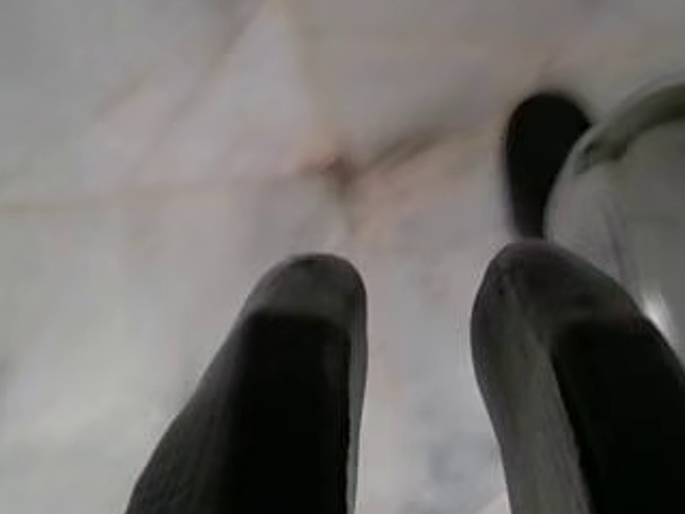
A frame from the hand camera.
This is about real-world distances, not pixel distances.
direct distance the point at (229,181)–the point at (339,89): 4.2 inches
camera depth of the point at (285,158): 25.2 inches
the point at (154,110) distance from the point at (285,158): 4.1 inches
the point at (164,222) distance from lens: 26.1 inches
the point at (341,272)-the point at (375,220) closer to camera: the point at (341,272)
the point at (229,181) depth: 25.6 inches
